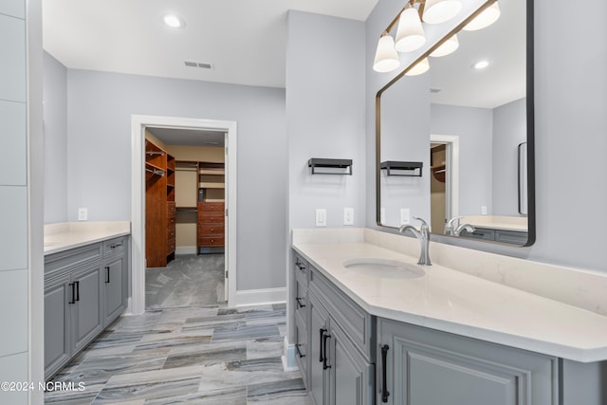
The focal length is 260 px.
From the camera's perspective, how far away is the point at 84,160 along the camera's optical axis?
2719mm

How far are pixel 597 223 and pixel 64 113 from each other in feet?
12.8

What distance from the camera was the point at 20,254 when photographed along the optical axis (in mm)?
839

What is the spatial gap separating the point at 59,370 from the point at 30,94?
1.99 m

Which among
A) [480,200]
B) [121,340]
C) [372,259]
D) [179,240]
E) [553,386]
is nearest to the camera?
[553,386]

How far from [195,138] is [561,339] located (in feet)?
18.2

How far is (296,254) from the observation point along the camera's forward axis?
1848mm

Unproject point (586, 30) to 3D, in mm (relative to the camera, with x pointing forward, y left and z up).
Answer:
(741, -808, 490)

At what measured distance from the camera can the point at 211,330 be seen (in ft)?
7.99

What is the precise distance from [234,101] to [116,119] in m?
1.26

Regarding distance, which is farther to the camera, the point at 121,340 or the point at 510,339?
the point at 121,340

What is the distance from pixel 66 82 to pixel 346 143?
9.72 feet

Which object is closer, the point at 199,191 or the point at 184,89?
the point at 184,89

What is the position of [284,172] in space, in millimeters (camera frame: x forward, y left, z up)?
(3141, 235, 367)

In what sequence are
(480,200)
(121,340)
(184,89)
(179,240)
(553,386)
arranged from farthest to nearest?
(179,240)
(184,89)
(121,340)
(480,200)
(553,386)

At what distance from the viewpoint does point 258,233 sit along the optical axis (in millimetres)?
3070

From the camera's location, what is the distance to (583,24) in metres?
0.75

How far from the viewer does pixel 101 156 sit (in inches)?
108

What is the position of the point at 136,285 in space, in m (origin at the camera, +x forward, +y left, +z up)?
(2.80, 1.80, -0.89)

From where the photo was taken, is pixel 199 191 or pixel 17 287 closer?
pixel 17 287

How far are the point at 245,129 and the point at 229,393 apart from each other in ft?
8.21

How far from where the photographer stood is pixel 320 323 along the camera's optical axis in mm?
1287

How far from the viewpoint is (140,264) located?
9.27ft
